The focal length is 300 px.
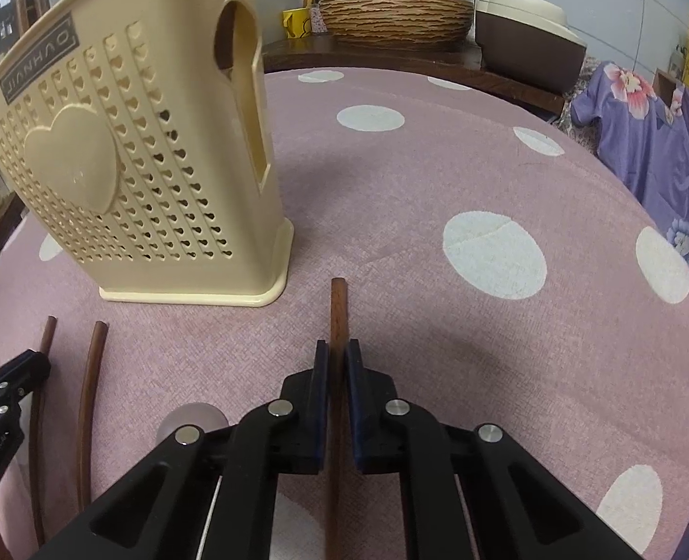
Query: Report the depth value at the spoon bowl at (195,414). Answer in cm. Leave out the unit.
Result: 11.4
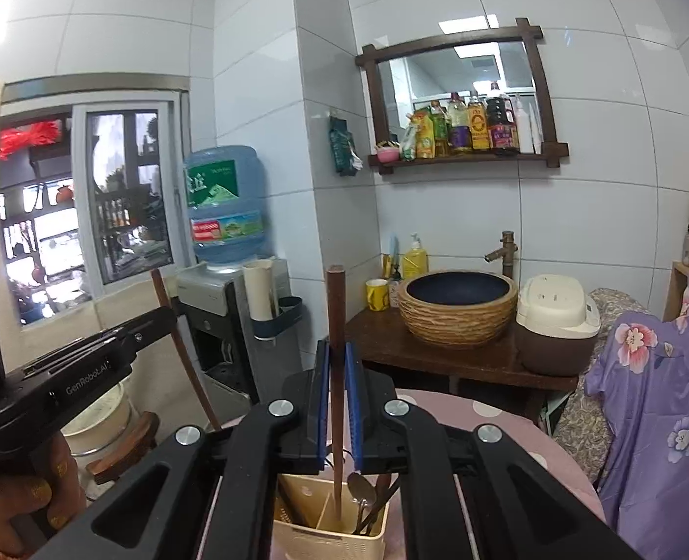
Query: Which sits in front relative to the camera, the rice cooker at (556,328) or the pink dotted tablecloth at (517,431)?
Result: pink dotted tablecloth
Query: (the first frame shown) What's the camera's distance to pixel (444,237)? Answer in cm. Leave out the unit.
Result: 17.3
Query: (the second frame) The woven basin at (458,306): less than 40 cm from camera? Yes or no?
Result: no
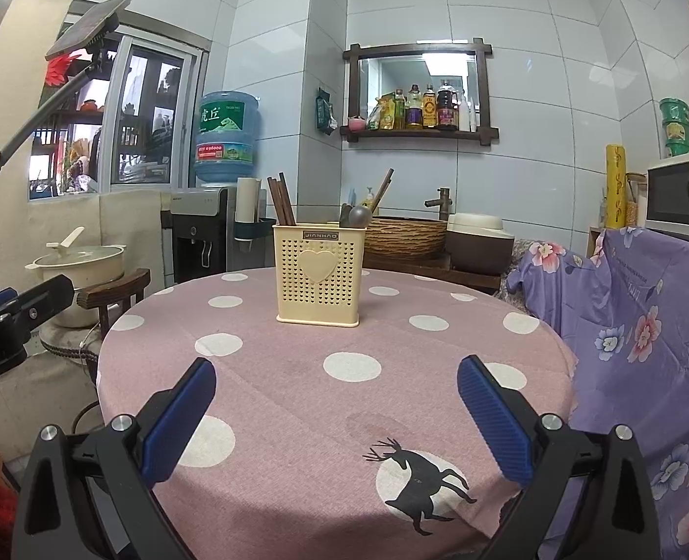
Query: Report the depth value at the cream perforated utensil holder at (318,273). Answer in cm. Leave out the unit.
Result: 46.1
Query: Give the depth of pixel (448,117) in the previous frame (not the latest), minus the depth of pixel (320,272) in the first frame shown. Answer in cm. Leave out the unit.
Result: 76.3
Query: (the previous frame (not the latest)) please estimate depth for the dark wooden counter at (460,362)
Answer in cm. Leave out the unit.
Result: 74.9
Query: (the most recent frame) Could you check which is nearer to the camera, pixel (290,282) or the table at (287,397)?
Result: table at (287,397)
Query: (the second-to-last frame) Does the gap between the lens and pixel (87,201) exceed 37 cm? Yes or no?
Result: yes
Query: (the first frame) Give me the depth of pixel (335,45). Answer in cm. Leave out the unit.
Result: 56.2
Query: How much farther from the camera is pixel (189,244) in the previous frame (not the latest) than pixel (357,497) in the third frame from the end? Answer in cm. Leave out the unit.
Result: 100.5
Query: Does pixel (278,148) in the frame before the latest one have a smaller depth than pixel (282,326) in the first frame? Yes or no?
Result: no
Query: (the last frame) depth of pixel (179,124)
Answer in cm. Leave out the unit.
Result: 111.3
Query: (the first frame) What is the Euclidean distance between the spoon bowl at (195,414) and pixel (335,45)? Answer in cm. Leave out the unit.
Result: 76.7
